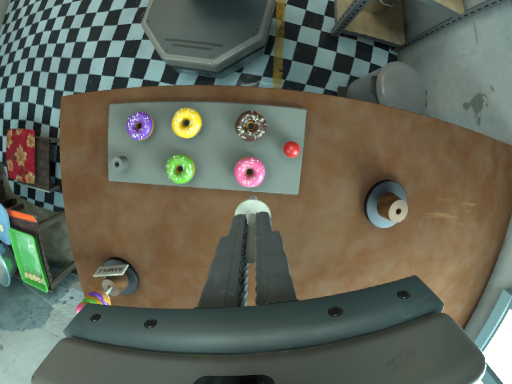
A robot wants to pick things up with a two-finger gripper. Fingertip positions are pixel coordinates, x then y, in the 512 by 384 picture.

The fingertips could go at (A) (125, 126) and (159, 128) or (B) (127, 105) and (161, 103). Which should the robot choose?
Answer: A

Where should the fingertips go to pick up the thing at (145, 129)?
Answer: [[140, 146], [144, 106]]

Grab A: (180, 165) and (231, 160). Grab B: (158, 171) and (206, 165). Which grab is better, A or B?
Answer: B

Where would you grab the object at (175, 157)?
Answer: [[173, 148], [190, 186]]

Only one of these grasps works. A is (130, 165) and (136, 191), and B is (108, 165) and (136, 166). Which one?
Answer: B

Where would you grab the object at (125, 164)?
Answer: [[119, 150], [124, 176]]

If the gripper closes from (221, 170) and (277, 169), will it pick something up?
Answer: Yes

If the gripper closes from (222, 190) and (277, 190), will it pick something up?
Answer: No

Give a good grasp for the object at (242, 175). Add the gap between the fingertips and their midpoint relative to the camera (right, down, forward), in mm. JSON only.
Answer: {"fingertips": [[228, 167], [271, 174]], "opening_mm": 68, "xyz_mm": [-10, -33, 379]}

